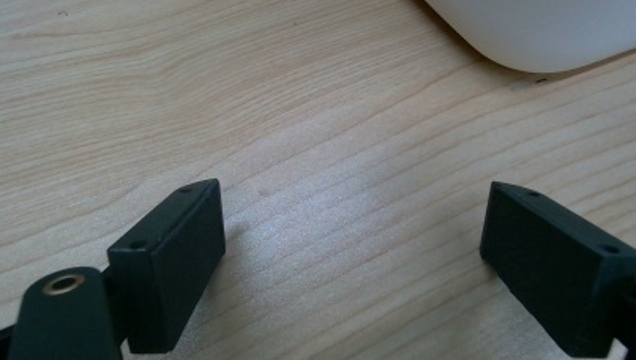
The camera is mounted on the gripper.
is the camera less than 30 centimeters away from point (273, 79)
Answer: yes
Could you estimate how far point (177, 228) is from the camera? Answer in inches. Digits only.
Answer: 2.7
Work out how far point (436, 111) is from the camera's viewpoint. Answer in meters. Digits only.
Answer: 0.128
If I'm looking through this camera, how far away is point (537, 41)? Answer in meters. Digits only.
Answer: 0.115
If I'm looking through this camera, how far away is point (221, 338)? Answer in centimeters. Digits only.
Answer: 9.2
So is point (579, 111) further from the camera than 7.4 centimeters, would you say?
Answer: yes
